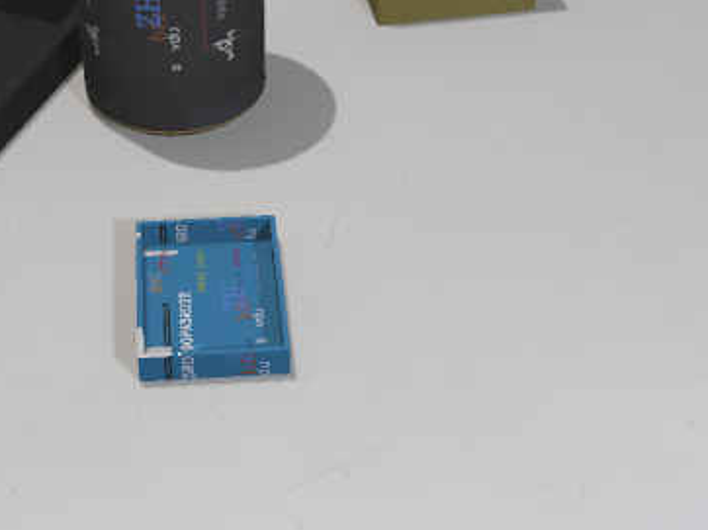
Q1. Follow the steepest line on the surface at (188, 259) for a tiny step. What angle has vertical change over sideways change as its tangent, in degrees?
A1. 0 deg.

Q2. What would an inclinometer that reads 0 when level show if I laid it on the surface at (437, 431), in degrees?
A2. 0 deg.

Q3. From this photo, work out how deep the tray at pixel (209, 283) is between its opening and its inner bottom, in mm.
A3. 8 mm.

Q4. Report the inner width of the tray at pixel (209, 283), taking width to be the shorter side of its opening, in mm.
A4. 42 mm.

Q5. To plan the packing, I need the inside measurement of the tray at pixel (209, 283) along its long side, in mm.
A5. 62 mm.

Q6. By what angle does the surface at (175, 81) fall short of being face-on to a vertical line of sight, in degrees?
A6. 90 deg.

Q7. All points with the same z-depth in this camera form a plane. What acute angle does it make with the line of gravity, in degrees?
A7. 40 deg.

